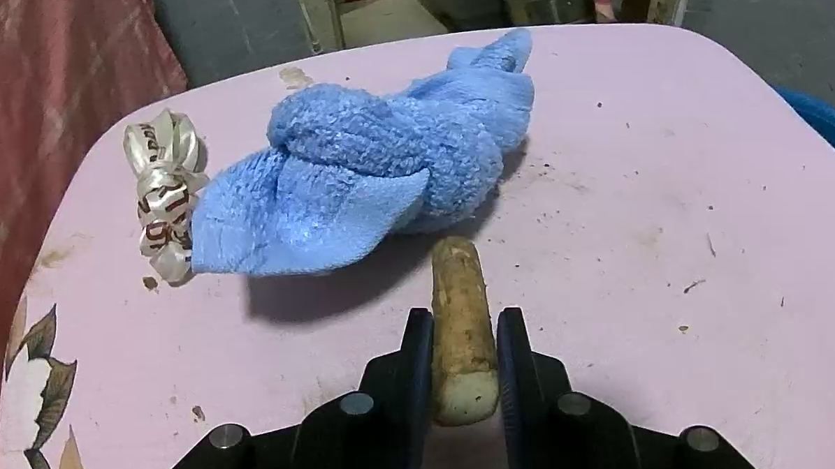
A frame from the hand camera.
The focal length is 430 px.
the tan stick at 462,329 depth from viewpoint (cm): 11
